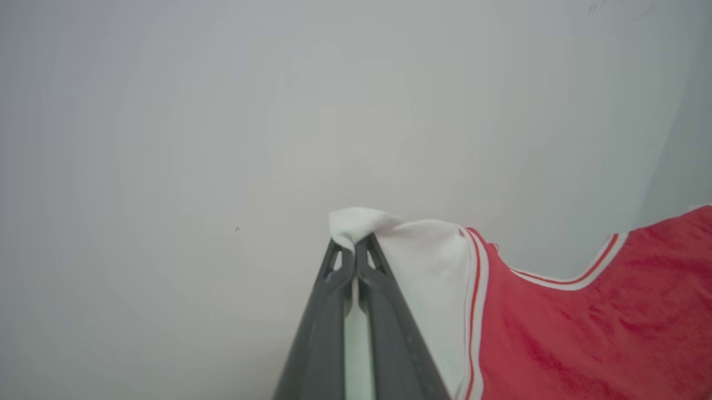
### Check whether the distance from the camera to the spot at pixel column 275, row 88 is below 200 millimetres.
No.

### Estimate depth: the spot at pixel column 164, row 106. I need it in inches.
Approx. 12.7 inches.

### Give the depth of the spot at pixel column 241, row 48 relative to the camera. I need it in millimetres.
Approx. 332 millimetres.

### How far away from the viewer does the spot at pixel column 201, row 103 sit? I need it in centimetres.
Approx. 33.3 centimetres.

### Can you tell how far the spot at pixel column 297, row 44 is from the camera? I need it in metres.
Approx. 0.348 metres.

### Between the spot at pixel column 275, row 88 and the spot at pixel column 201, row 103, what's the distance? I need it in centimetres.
Approx. 9.1 centimetres.

